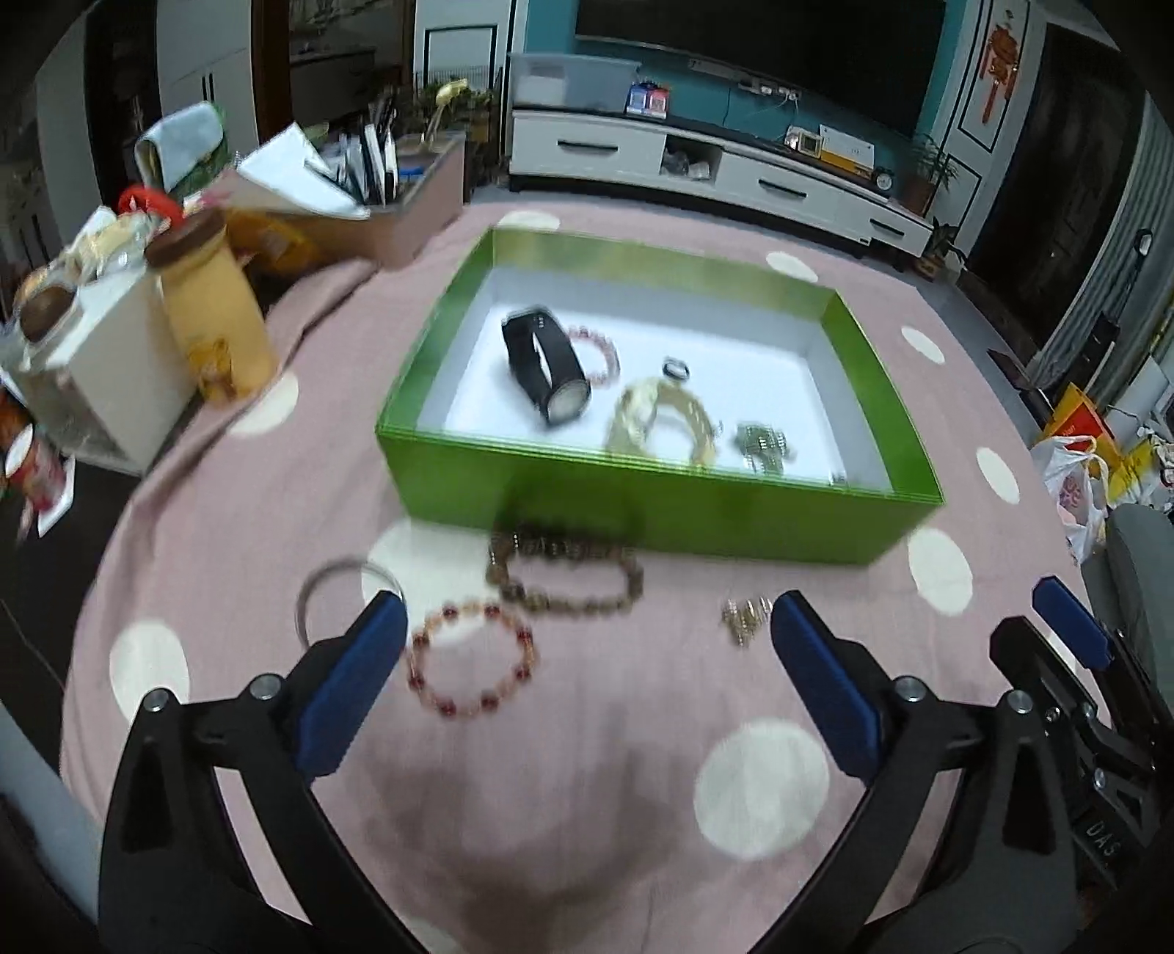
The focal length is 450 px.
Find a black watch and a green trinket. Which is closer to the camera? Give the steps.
Black watch: at (547, 364), depth ≈ 24.8 cm
Green trinket: at (764, 443), depth ≈ 27.5 cm
Depths: 24.8 < 27.5
Answer: black watch
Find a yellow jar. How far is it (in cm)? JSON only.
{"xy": [213, 309], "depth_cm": 20.5}
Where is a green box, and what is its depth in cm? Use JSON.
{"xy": [646, 507], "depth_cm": 19.5}
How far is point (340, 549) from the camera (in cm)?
20.9
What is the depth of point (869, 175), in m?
1.57
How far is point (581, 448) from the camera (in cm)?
26.5
